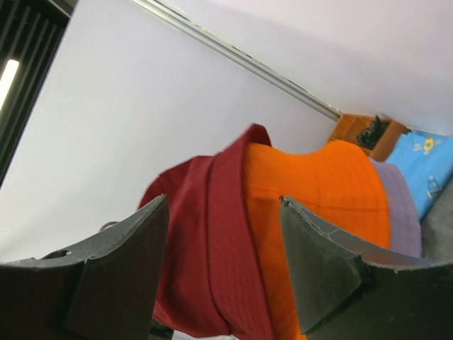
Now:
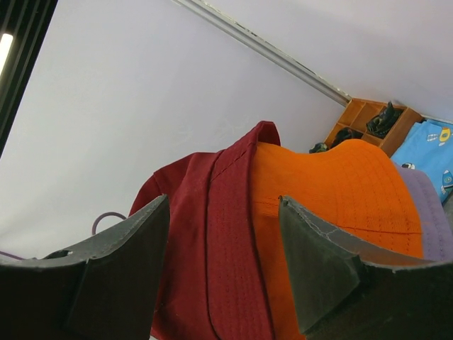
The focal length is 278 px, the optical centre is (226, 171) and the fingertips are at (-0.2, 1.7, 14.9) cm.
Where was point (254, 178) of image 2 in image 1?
[247, 169]
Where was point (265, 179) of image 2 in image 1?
[257, 170]
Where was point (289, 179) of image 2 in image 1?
[278, 170]
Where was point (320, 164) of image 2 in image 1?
[306, 161]
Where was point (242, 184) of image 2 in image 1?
[237, 176]
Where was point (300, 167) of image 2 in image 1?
[288, 164]
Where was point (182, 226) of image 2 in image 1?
[185, 215]
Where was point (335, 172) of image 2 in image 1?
[319, 166]
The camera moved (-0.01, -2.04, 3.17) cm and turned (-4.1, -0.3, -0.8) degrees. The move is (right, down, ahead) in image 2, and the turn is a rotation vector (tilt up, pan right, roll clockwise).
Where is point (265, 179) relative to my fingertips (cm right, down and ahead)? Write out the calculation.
In image 1: (257, 170)
Lens distortion: small
Corrected for the turn = (257, 170) rotated by (4.1, 0.3, 0.8) degrees = (259, 151)
Shift in y = 151 - 179 = -28 px
Pixels from centre = 151 - 171 = -20 px
Depth = (focal length * move down - pixels from centre * move ahead) / shift = (278 * (-2.04) - (-20) * 3.17) / (-28) = (-567.12 - (-63.4)) / (-28) = -503.72 / (-28) = 18.0 cm
Right of the camera = (x - centre x) * depth / focal length = (265 - 226) * 18.0 / 278 = 2.5 cm
Down from the camera = (y - centre y) * depth / focal length = (179 - 171) * 18.0 / 278 = 0.5 cm
From the fingertips = (right, down, depth) - fingertips = (2.5, 0.5, 18.0) - (-0.2, 1.7, 14.9) = (2.7, -1.2, 3.1) cm
Between the fingers? no
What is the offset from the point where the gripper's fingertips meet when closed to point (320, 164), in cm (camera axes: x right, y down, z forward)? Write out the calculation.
In image 1: (306, 161)
Lens distortion: small
Corrected for the turn = (306, 161) rotated by (4.1, 0.3, 0.8) degrees = (308, 142)
Shift in y = 142 - 164 = -22 px
Pixels from centre = 142 - 171 = -29 px
Depth = (focal length * move down - pixels from centre * move ahead) / shift = (278 * (-2.04) - (-29) * 3.17) / (-22) = (-567.12 - (-91.93)) / (-22) = -475.19 / (-22) = 21.6 cm
Right of the camera = (x - centre x) * depth / focal length = (320 - 226) * 21.6 / 278 = 7.3 cm
Down from the camera = (y - centre y) * depth / focal length = (164 - 171) * 21.6 / 278 = -0.5 cm
From the fingertips = (right, down, depth) - fingertips = (7.3, -0.5, 21.6) - (-0.2, 1.7, 14.9) = (7.5, -2.2, 6.7) cm
Between the fingers? no
